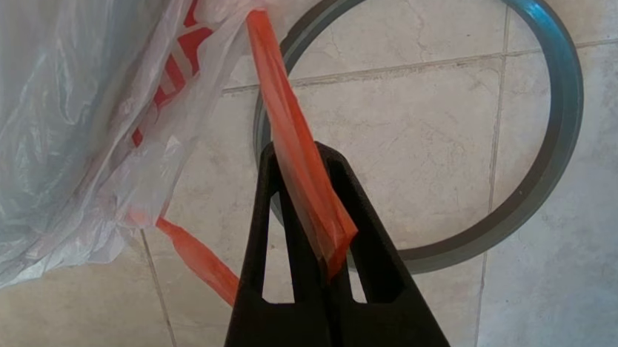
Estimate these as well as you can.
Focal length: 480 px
Input: how far apart pixel (301, 36) and pixel (481, 202)
(Unit: centimetres) No need to be exact.
Output: I'd say 22cm.
Input: Pixel (301, 36) or pixel (545, 312), farther from camera?
Output: The more distant is pixel (545, 312).
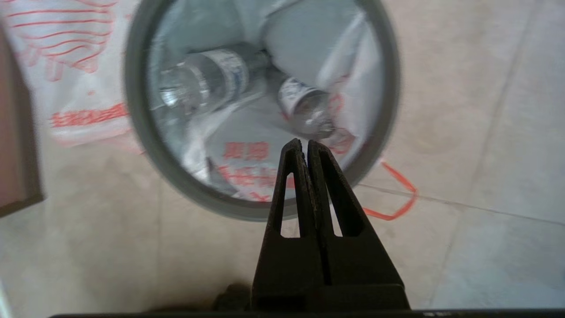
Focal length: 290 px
Input: how far apart pixel (463, 282) and pixel (358, 139)
(Unit: centimetres) No need to be exact.
Output: I'd say 50cm.
Input: Pixel (463, 282) or pixel (318, 26), farther from camera?
Output: The more distant is pixel (463, 282).
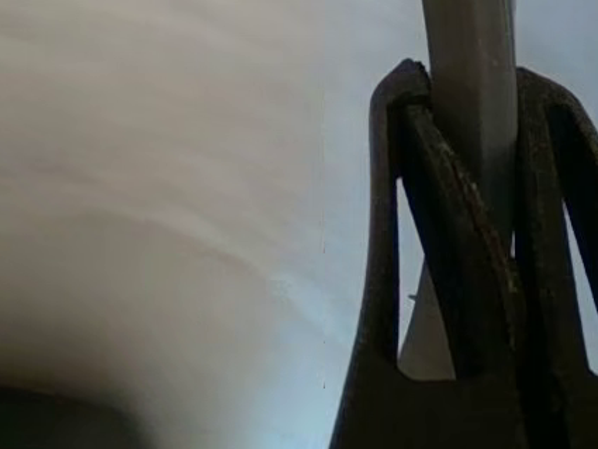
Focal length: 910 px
Input: how far apart pixel (109, 439) and pixel (114, 337)
(Unit: centimetres) No need to be exact.
Output: I'd say 8cm.
